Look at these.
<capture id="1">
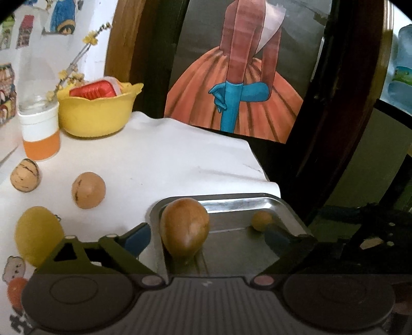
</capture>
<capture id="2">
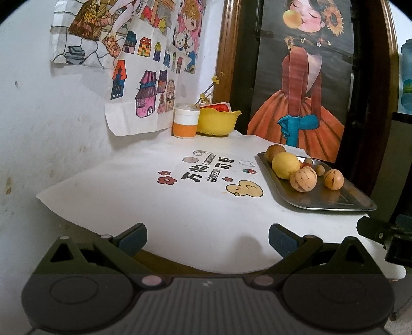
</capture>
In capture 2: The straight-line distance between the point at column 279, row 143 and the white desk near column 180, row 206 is 0.946 metres.
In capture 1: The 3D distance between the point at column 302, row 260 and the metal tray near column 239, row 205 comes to 0.203 metres.
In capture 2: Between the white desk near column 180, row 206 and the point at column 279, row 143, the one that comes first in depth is the white desk near column 180, row 206.
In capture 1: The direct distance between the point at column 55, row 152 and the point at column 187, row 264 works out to 0.307 metres.
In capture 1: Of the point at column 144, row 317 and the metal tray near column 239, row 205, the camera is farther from the metal tray near column 239, row 205.
